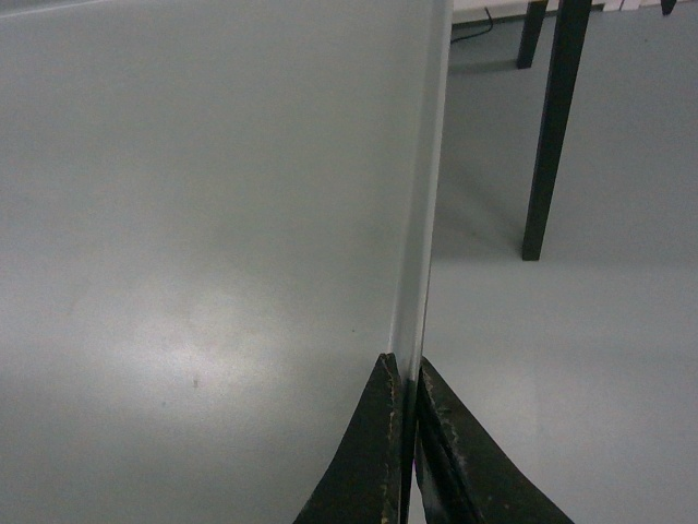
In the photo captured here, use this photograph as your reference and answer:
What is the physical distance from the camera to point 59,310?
0.136 metres

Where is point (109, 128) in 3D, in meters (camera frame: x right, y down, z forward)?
(-0.094, -0.054, 0.164)

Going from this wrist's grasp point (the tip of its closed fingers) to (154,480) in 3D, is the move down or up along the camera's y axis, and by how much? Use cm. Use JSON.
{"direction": "down", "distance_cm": 3.1}

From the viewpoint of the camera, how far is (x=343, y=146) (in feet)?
0.453

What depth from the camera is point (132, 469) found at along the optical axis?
0.112 meters

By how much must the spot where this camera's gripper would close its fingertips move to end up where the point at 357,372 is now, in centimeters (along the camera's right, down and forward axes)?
(-0.9, 0.2, 0.6)

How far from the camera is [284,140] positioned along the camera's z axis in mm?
144

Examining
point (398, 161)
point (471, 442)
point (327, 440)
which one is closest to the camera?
point (471, 442)

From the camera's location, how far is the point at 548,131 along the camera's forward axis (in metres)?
0.800

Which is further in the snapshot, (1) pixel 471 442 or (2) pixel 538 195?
(2) pixel 538 195

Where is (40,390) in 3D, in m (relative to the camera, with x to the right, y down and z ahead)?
(-0.093, 0.035, 0.127)

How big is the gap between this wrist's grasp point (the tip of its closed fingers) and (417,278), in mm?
24

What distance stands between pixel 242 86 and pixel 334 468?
0.453 feet

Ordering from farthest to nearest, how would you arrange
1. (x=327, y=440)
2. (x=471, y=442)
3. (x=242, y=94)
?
(x=242, y=94) → (x=327, y=440) → (x=471, y=442)

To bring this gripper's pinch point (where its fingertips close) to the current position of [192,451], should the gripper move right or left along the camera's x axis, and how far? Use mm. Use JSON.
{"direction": "left", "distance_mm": 51}

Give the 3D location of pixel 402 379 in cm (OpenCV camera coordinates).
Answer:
(0.9, 2.2, 8.9)

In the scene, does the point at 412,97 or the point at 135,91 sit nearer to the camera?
the point at 412,97

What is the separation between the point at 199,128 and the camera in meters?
0.154

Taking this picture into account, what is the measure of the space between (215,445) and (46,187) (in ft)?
0.391

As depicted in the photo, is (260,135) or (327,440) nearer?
(327,440)

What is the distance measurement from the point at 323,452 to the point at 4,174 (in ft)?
0.542

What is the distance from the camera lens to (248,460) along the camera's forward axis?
10.6 cm

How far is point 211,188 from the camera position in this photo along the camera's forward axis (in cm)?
14.1

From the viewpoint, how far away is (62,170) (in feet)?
0.527

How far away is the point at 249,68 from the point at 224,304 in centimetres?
9.2

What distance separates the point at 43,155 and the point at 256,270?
11.1 centimetres

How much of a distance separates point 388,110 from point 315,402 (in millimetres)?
92
